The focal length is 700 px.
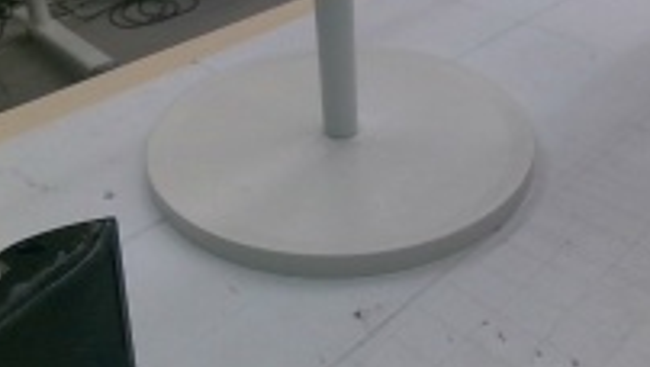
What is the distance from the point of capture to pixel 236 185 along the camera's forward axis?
353mm

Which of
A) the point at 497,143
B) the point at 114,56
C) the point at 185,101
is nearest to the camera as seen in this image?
the point at 497,143

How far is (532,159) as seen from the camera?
35.9 centimetres

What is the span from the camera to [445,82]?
0.426 m

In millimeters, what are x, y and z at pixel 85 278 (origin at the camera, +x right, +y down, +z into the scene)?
(-26, 10, 78)

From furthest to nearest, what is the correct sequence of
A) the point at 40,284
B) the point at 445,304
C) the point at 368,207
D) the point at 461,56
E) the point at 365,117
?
the point at 461,56 > the point at 365,117 > the point at 368,207 > the point at 445,304 > the point at 40,284

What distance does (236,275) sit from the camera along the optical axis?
0.318m

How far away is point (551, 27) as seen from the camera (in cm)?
51.1

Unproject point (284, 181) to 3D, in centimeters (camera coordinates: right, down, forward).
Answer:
(-1.9, -0.1, 35.4)

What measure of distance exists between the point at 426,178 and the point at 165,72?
0.218 meters

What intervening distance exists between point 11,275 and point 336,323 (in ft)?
0.735

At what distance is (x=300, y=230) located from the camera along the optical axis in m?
0.323

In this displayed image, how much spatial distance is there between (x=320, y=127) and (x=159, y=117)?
9.3 centimetres

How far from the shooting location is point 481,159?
0.360 metres

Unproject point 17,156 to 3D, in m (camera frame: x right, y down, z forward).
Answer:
(-0.170, -0.015, 0.408)

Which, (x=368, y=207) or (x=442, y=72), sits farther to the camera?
(x=442, y=72)

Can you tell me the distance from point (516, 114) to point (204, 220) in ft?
0.609

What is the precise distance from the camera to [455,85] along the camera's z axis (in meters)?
0.423

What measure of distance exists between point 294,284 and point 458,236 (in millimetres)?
78

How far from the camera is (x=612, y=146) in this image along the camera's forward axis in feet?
1.250

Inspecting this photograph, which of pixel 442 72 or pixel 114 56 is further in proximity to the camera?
pixel 114 56

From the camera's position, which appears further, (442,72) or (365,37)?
(365,37)

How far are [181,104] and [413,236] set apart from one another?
177 mm
